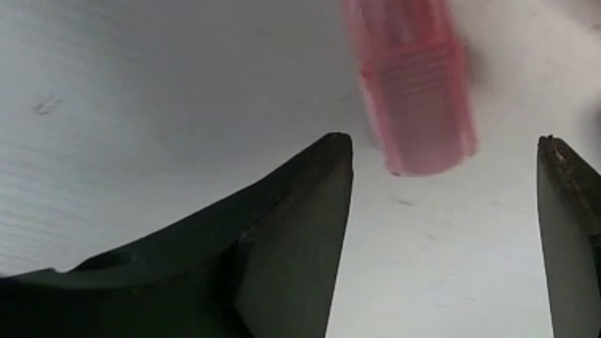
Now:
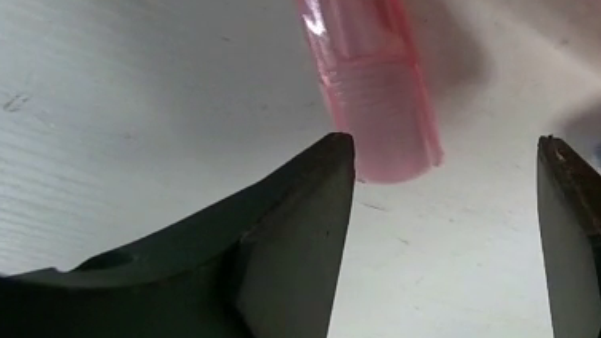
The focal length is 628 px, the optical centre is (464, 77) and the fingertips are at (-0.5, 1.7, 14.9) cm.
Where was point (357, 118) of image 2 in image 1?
[398, 109]
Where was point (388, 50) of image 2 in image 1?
[430, 38]
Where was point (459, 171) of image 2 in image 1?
[490, 162]
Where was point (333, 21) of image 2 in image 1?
[378, 9]
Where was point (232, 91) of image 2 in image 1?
[267, 85]
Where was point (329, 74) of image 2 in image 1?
[372, 63]
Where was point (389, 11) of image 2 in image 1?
out of view
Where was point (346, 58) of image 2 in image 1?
[390, 46]
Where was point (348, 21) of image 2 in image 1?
[392, 9]
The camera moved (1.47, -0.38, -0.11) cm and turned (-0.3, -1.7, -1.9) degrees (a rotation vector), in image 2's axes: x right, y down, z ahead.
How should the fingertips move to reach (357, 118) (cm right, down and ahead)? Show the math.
In image 1: (398, 109)
Lens distortion: small
Without the rotation = (398, 109) rotated by (0.3, 1.7, 1.9) degrees = (416, 104)
Disparity in x = 416 - 357 = 59 px
Pixels from centre = 416 - 464 = -48 px
Depth = (focal length · move right - pixels from centre · move ahead) / disparity = (628 · 1.47 - (-48) · (-0.11)) / 59 = (923.16 - 5.28) / 59 = 917.88 / 59 = 15.6 cm
Right of the camera = (x - centre x) · depth / focal length = (357 - 464) · 15.6 / 628 = -2.7 cm
Down from the camera = (y - centre y) · depth / focal length = (118 - 77) · 15.6 / 628 = 1.0 cm
Offset = (right, down, depth) - fingertips = (-2.7, 1.0, 15.6) - (-0.5, 1.7, 14.9) = (-2.2, -0.7, 0.7) cm
Between the fingers? maybe
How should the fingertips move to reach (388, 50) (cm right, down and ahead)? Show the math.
In image 1: (430, 38)
Lens distortion: small
Without the rotation = (430, 38) rotated by (0.3, 1.7, 1.9) degrees = (450, 34)
Disparity in x = 450 - 388 = 62 px
Pixels from centre = 450 - 464 = -14 px
Depth = (focal length · move right - pixels from centre · move ahead) / disparity = (628 · 1.47 - (-14) · (-0.11)) / 62 = (923.16 - 1.54) / 62 = 921.62 / 62 = 14.9 cm
Right of the camera = (x - centre x) · depth / focal length = (388 - 464) · 14.9 / 628 = -1.8 cm
Down from the camera = (y - centre y) · depth / focal length = (50 - 77) · 14.9 / 628 = -0.6 cm
Offset = (right, down, depth) - fingertips = (-1.8, -0.6, 14.9) - (-0.5, 1.7, 14.9) = (-1.3, -2.3, 0.0) cm
Between the fingers? no
